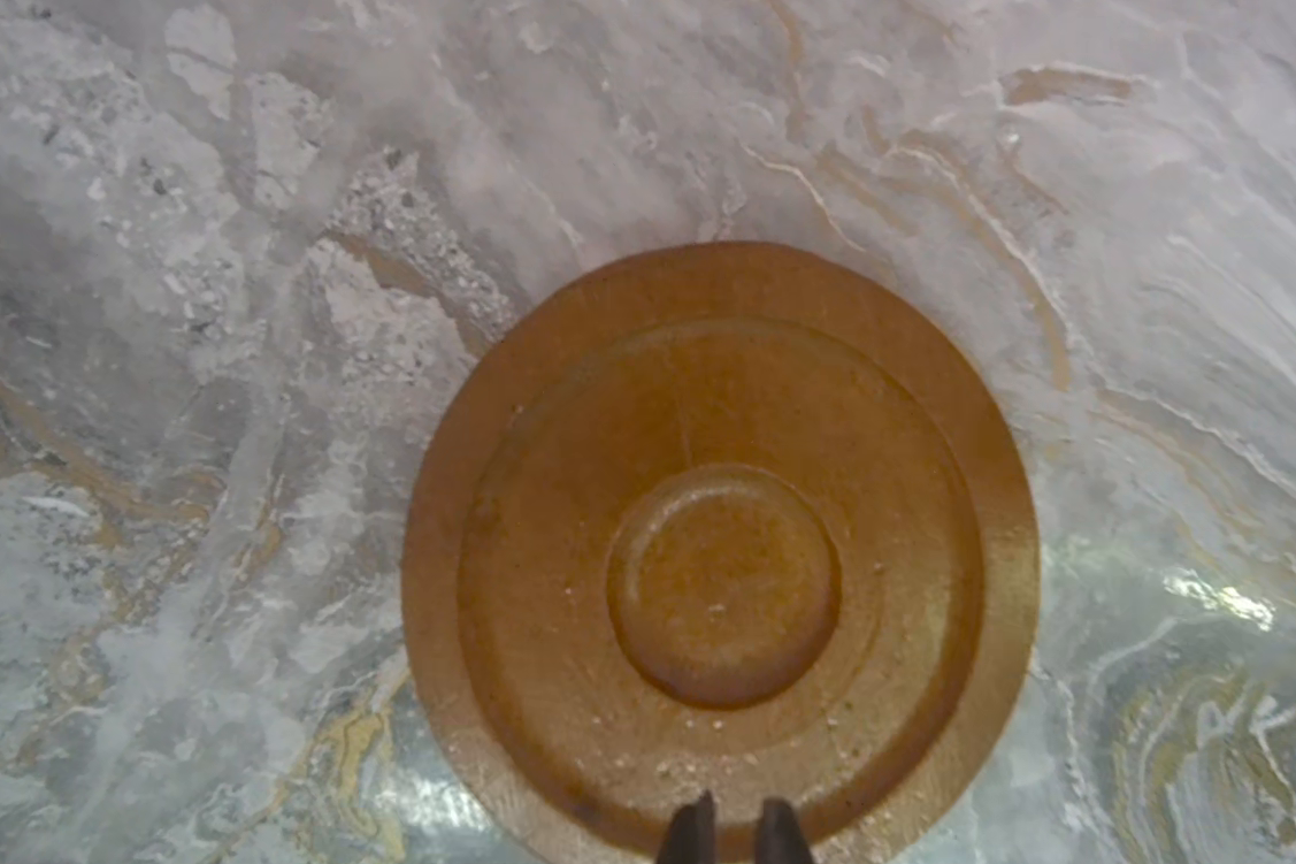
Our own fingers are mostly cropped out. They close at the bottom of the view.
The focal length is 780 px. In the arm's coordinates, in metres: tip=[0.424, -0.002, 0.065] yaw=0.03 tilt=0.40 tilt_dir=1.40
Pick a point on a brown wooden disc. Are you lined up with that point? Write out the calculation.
Brown wooden disc: at (718, 572)
Spot straight below the gripper: (717, 681)
Gap right in the image ≈ 0.001 m
Gap up in the image ≈ 0.019 m
Image right, in the arm's axes = (cos(yaw), sin(yaw)) = (cos(0.03), sin(0.03)) = (1.000, 0.030)
Image up, in the arm's axes = (-sin(yaw), cos(yaw)) = (-0.030, 1.000)
Move = gap right · image right + gap up · image up = 0.001 · (1.000, 0.030) + 0.019 · (-0.030, 1.000) = (0.000, 0.019) m
New position = tip + move = (0.424, -0.002) + (0.000, 0.019) = (0.424, 0.017) m
Length of the move = √(0.000² + 0.019²) = 0.019 m
Lined up (within 0.02 m)? 0.019 < 0.02, so yes
